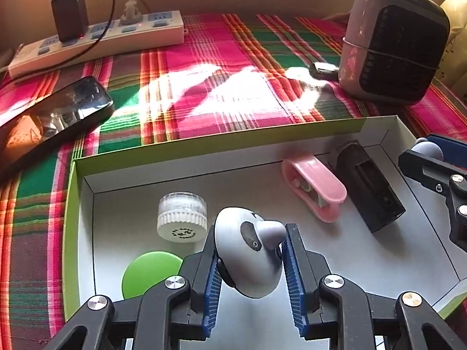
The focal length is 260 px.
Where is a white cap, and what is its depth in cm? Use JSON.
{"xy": [183, 211], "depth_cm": 12.6}
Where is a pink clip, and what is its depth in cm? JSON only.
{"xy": [307, 177], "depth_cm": 15.5}
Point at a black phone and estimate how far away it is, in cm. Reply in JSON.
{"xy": [79, 106], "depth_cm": 19.0}
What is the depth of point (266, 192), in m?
0.171
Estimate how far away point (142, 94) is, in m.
0.222
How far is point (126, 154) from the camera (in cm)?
13.8
